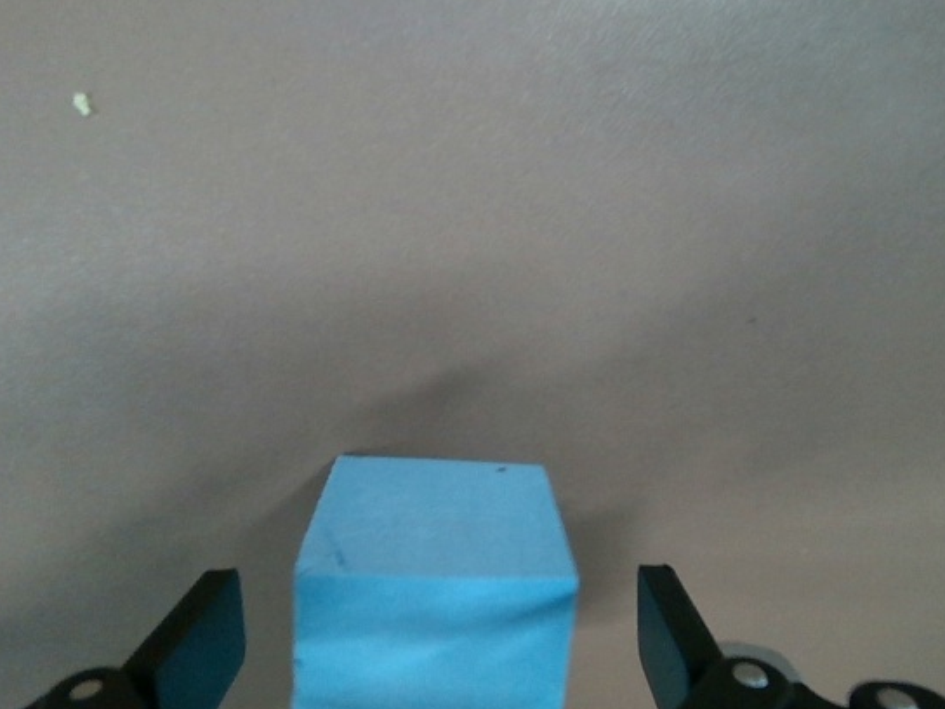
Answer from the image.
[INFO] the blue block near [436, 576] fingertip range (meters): 0.030
